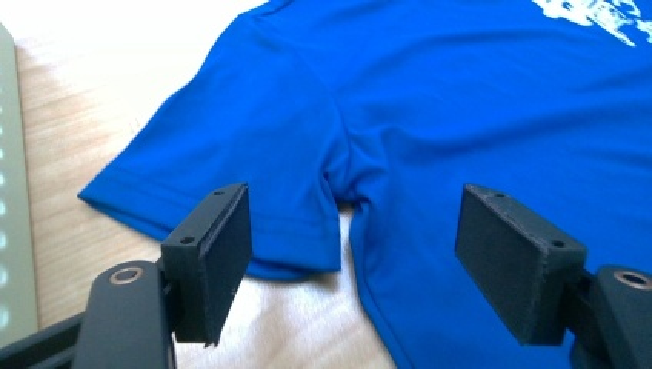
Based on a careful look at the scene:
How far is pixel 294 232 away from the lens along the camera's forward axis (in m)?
0.139

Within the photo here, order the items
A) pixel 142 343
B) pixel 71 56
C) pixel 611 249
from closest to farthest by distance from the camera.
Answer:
1. pixel 142 343
2. pixel 611 249
3. pixel 71 56

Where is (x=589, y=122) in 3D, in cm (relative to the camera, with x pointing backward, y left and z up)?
(-17.7, -14.3, 3.3)

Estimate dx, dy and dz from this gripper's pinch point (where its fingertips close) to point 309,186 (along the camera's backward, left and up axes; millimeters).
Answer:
(-38, 17, 5)

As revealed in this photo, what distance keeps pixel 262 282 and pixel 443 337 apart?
0.073m

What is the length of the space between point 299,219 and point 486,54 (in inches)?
6.25

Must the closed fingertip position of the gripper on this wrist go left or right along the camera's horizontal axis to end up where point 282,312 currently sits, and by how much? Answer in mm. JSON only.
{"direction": "left", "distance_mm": 27}

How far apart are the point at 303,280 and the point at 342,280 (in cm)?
1.6

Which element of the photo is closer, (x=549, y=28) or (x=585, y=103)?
(x=585, y=103)

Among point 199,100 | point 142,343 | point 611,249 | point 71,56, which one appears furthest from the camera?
point 71,56

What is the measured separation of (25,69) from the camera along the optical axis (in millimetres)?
197

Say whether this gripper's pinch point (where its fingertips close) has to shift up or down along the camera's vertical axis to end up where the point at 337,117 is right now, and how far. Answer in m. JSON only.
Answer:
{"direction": "up", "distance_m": 0.041}

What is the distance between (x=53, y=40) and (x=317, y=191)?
20.6 centimetres

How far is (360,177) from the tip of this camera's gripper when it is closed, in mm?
40

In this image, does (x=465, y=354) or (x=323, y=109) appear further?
(x=323, y=109)

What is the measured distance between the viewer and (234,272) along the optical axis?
3.34 inches

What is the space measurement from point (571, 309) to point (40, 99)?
0.250 metres

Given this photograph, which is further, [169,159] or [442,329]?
[169,159]

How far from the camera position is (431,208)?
0.150m

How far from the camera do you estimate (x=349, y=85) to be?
188mm

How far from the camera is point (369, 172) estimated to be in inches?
6.02

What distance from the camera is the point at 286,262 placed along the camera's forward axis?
0.133 m

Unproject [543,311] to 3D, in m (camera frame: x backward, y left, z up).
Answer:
(-0.068, -0.045, -0.026)

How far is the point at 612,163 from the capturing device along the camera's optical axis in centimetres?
16.4

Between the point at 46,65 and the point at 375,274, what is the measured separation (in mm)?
227

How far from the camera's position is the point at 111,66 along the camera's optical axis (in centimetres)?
19.9

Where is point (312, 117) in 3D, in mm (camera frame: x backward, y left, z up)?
(-174, 6, 35)
